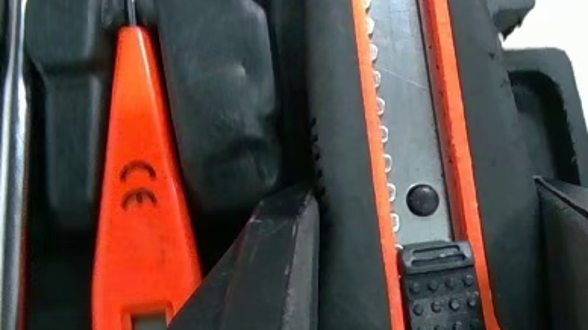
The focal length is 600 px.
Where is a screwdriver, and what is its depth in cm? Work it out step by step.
Position in the image: (147, 265)
Edges: (101, 216), (190, 222)
Size in the image = √((190 − 101)² + (222 − 216)²) = 89 px
Actual size ≈ 1.4 cm
Distance from the camera = focal length × actual size ÷ size in the image = 600 × 1.4 ÷ 89 = 9.4 cm
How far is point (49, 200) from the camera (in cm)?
9.7
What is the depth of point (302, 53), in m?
0.109
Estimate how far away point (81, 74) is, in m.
0.100
